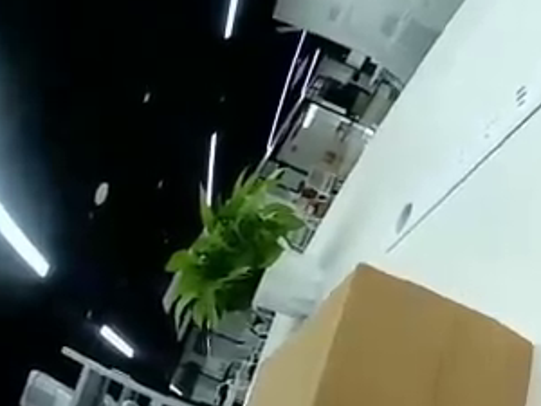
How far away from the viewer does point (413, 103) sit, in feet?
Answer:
2.3 ft
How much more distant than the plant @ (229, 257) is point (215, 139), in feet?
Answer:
13.5 ft
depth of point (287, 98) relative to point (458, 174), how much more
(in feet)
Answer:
16.8 ft
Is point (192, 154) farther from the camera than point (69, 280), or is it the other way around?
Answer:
point (192, 154)
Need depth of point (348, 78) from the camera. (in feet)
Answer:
16.4 ft
